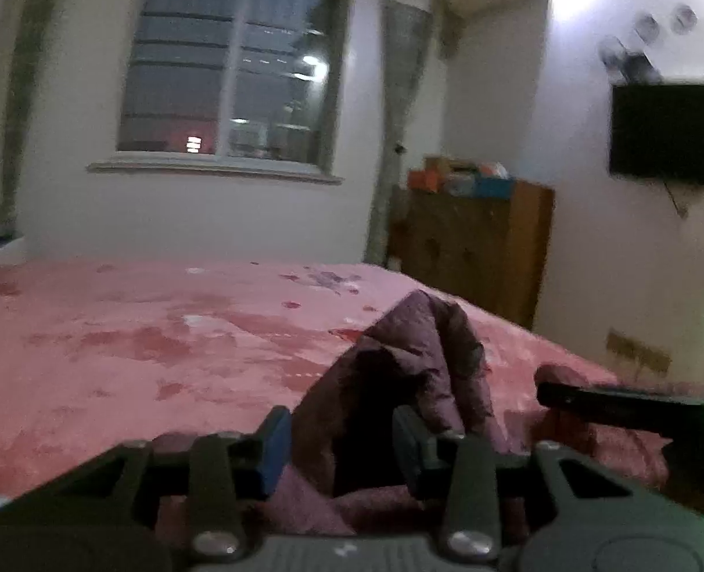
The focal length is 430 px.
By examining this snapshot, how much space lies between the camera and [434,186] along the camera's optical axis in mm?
2285

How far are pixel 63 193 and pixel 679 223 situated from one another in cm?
288.0

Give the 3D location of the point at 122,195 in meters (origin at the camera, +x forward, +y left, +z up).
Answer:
(2.113, 1.258, 0.520)

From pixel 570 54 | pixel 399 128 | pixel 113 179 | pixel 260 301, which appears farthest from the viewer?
pixel 399 128

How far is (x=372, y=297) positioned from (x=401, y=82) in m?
1.836

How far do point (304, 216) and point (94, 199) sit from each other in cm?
122.9

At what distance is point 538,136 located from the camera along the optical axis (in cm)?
191.8

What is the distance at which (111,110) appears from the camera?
6.584ft

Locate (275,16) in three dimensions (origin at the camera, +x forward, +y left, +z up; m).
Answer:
(2.342, 0.472, 1.727)

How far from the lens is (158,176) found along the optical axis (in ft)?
7.142

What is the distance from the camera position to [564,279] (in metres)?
1.771

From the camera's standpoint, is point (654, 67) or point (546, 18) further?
point (546, 18)

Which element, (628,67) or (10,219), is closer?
(628,67)

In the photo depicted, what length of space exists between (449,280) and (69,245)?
206.0 cm

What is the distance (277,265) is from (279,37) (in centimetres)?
172.4

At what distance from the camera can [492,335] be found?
956mm

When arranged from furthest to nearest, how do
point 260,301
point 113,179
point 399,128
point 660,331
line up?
point 399,128 > point 113,179 > point 660,331 > point 260,301

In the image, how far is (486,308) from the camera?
74.14 inches

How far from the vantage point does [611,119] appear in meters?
1.421

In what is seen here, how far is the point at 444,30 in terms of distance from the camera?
8.180ft

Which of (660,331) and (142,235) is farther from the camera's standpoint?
(142,235)

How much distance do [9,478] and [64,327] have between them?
0.474 meters

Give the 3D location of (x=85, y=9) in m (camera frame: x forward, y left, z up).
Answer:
(1.771, 1.519, 1.653)
